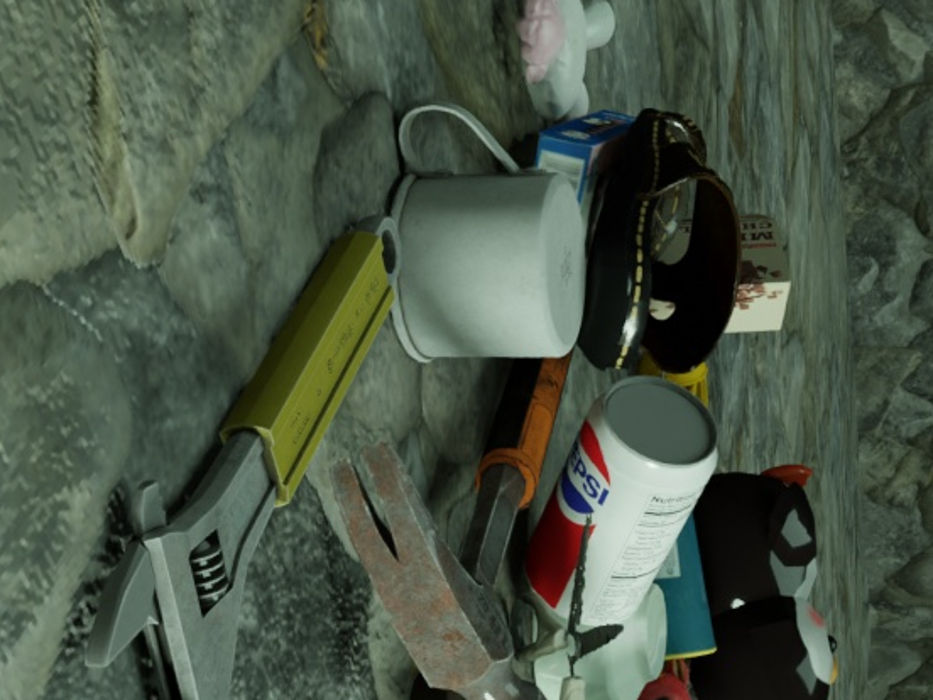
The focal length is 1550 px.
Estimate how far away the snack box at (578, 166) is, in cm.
87.7
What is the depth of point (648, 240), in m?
0.782
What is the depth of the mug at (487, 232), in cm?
67.7
